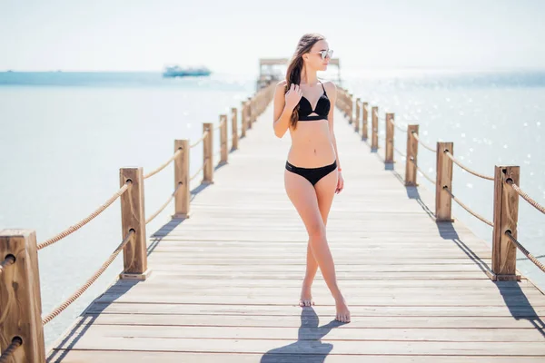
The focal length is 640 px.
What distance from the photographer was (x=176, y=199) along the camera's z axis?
8164mm

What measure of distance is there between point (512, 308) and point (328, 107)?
6.84ft

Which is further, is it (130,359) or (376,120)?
(376,120)

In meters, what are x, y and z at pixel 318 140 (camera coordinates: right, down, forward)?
(0.31, -0.28, 4.30)

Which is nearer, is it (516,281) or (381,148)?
(516,281)

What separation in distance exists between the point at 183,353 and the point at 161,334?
13.8 inches

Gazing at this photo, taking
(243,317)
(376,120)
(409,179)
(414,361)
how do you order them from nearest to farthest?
(414,361) → (243,317) → (409,179) → (376,120)

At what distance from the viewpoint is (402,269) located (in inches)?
233

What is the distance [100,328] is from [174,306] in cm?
63

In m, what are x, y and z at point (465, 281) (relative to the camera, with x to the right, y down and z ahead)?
(1.65, 0.86, 5.50)

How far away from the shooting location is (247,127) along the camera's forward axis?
846 inches

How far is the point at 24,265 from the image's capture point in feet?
11.1

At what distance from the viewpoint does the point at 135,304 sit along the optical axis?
16.1ft

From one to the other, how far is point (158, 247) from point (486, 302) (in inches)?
130

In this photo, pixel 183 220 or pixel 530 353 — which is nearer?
pixel 530 353

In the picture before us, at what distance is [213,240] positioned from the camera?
7016 mm

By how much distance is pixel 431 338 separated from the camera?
4258 millimetres

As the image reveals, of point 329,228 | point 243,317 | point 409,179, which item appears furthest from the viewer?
point 409,179

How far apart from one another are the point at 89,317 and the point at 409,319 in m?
2.29

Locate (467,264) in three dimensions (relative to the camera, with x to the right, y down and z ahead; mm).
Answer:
(1821, 777, 6027)

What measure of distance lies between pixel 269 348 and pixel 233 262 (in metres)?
2.06

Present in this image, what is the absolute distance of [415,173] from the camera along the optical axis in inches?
408

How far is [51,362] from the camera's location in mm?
3869
